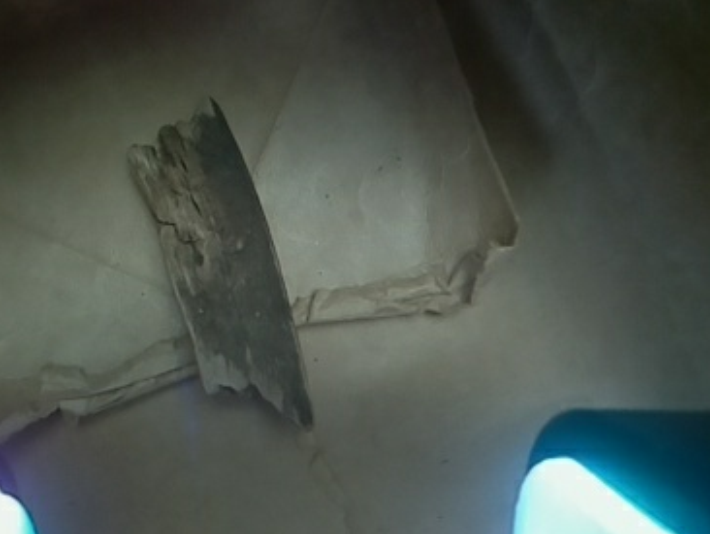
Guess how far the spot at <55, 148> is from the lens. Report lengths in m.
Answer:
0.137 m
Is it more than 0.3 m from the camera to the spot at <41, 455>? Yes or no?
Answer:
No
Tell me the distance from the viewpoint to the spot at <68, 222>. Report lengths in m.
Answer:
0.137 m
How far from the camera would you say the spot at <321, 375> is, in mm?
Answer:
143 mm
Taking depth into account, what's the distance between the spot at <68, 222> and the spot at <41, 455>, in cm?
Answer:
5.4 cm
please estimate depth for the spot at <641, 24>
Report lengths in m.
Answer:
0.118 m
